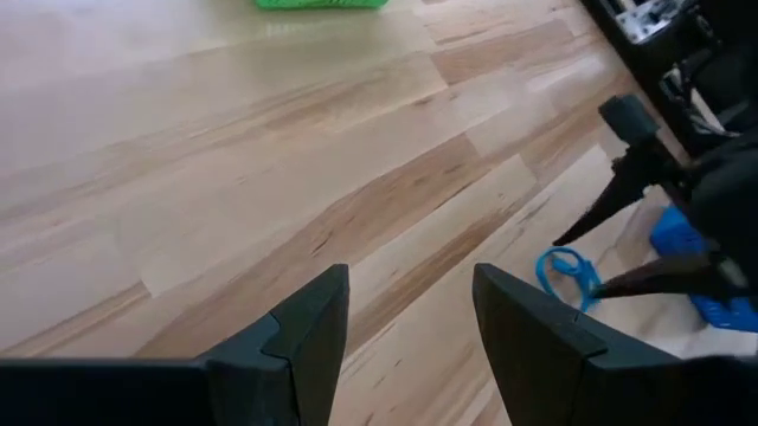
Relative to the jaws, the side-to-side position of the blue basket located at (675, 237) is 30.9cm right.
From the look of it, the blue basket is 41.2cm from the camera.
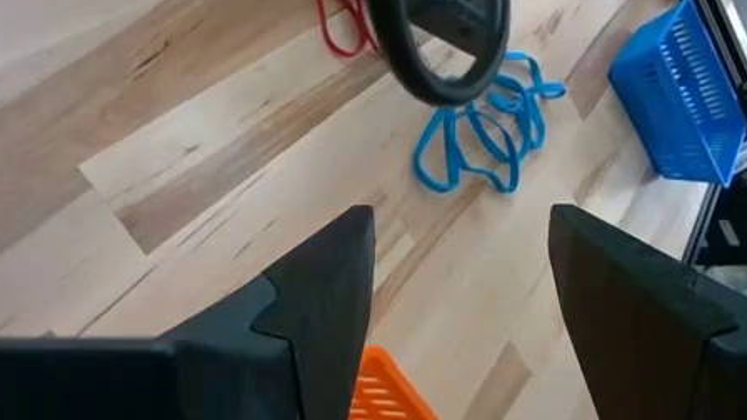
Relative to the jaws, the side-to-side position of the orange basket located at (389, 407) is 2.4cm left.
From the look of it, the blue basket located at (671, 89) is 46.3cm from the camera.
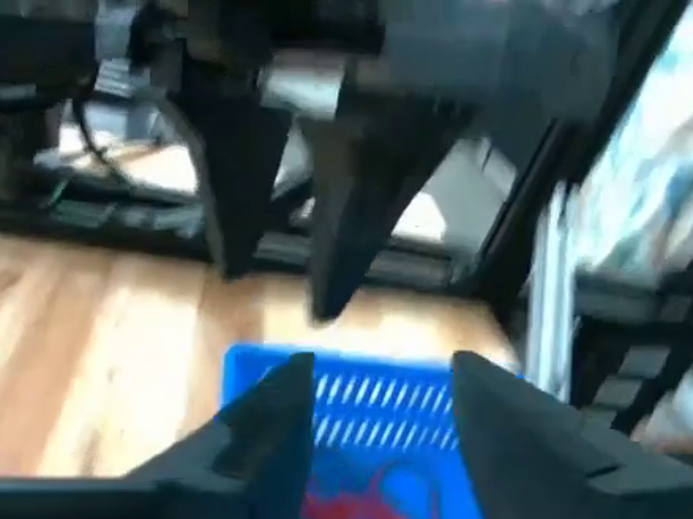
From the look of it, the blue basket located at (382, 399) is 26.4cm from the camera.
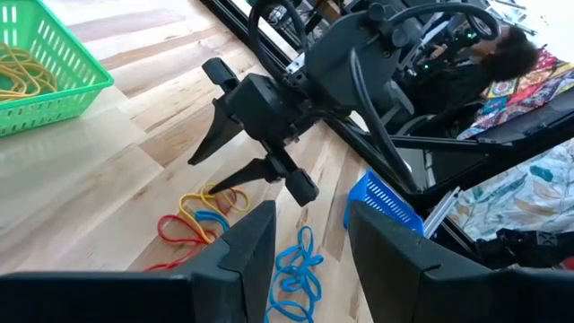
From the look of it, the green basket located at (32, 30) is 28.1cm from the camera.
